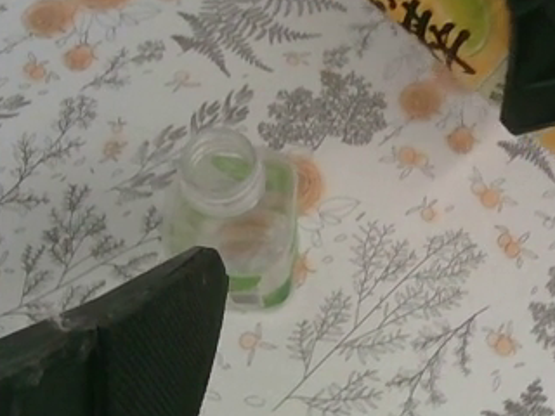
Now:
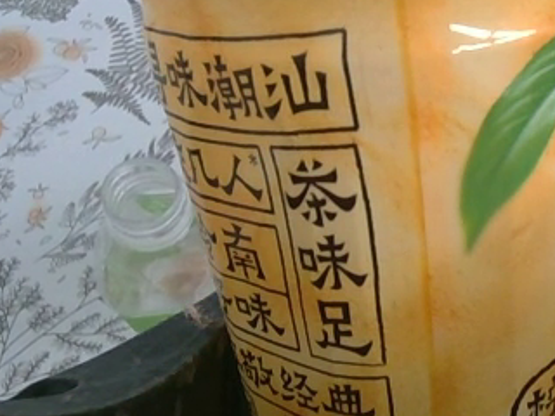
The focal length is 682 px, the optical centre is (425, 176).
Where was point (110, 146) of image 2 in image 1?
[189, 91]
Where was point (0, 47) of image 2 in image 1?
out of view
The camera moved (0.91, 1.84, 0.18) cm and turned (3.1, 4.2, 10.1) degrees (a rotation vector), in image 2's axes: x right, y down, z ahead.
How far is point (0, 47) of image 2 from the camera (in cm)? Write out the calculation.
In image 1: out of view, so can't triangulate
Depth ≈ 45.0 cm
